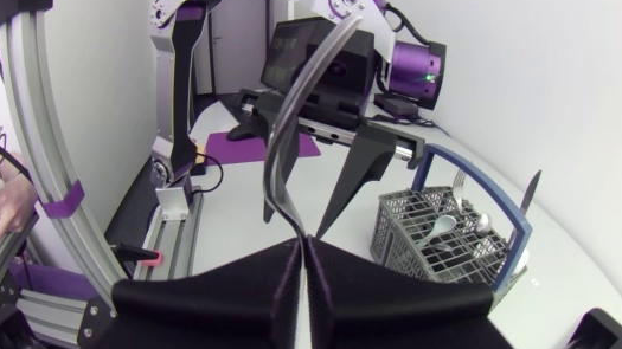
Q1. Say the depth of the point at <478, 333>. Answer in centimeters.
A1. 3.3 cm

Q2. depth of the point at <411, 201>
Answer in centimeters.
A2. 40.6 cm

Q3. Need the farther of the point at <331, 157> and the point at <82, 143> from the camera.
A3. the point at <82, 143>

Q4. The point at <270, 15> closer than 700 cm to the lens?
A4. yes

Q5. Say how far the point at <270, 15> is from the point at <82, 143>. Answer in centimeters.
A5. 381.7 cm

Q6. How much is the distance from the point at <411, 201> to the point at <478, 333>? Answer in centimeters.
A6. 39.7 cm

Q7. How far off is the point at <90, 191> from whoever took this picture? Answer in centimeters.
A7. 132.4 cm

